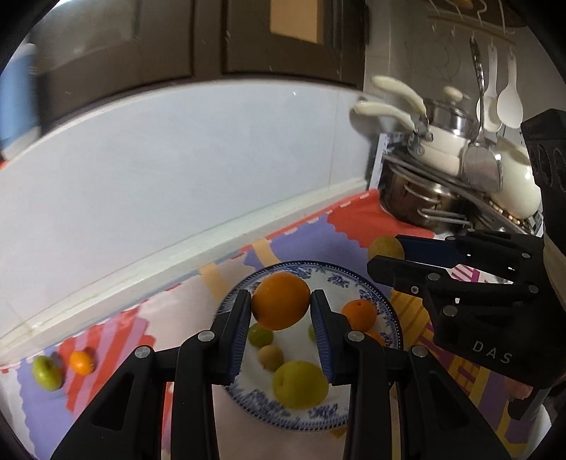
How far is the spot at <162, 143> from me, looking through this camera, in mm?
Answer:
182 millimeters
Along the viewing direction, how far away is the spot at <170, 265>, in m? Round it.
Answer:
0.25 meters
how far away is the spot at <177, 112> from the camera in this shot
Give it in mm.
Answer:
173 millimeters
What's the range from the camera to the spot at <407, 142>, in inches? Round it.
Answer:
16 inches
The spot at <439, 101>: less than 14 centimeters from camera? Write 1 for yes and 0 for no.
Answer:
0
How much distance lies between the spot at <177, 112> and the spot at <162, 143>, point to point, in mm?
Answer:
35 millimeters
